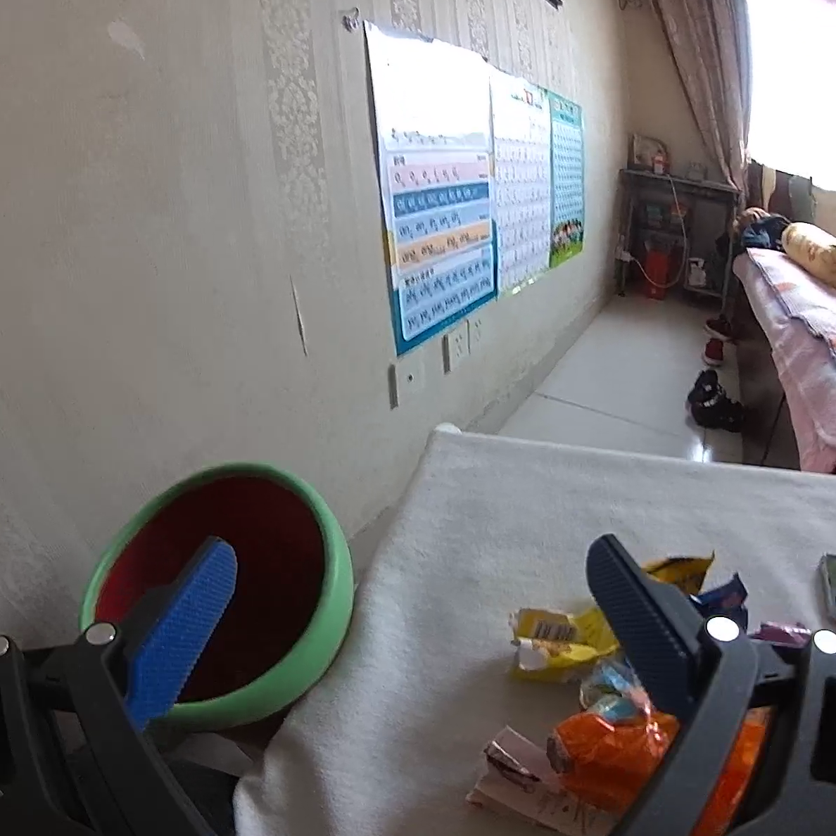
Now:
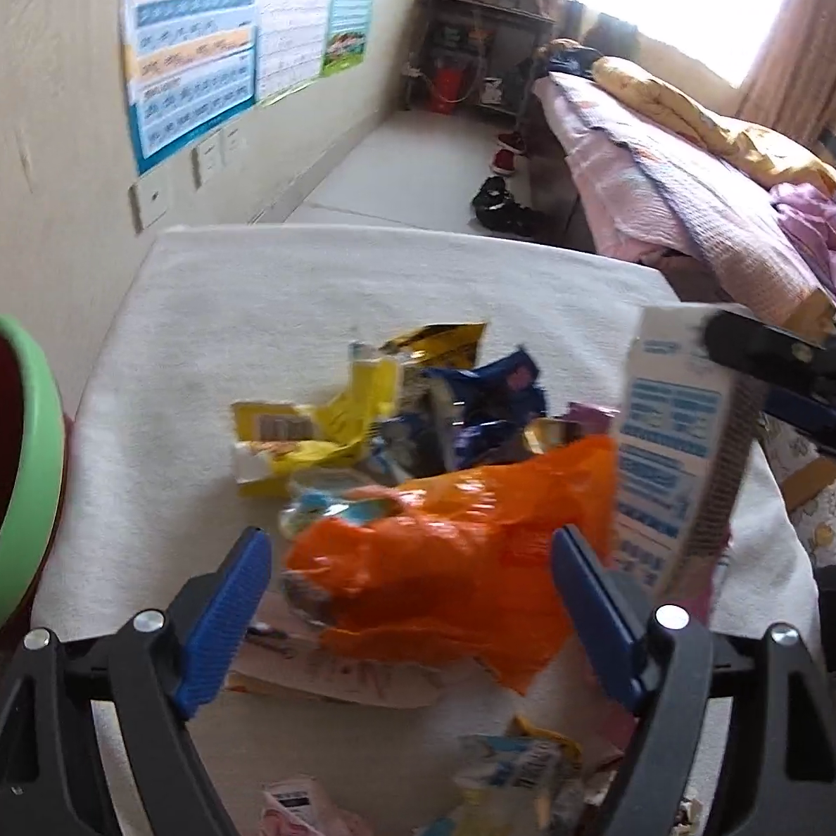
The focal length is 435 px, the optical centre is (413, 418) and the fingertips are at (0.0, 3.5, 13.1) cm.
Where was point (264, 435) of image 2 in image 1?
[538, 634]
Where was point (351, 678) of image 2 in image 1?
[568, 815]
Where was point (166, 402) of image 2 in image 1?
[446, 589]
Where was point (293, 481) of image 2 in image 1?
[561, 672]
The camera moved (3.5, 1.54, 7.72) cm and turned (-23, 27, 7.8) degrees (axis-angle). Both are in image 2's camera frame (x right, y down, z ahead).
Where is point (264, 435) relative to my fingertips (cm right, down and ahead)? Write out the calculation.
Same point in image 1: (538, 634)
Lens distortion: too large to triangulate
Depth: about 20.1 cm
Right of the camera: about -7.2 cm
Down from the camera: about 0.8 cm
From the fingertips = (right, down, depth) - fingertips = (-7.2, 0.8, 20.1) - (0.0, 3.5, 13.1) = (-7.2, -2.7, 7.0) cm
Is that point where the fingertips would close? no
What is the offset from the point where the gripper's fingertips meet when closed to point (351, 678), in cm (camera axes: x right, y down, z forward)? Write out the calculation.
Same point in image 1: (568, 815)
Lens distortion: too large to triangulate
Depth: about 14.6 cm
Right of the camera: about -2.4 cm
Down from the camera: about 10.1 cm
From the fingertips = (right, down, depth) - fingertips = (-2.4, 10.1, 14.6) - (0.0, 3.5, 13.1) = (-2.4, 6.6, 1.5) cm
Is that point where the fingertips would close? no
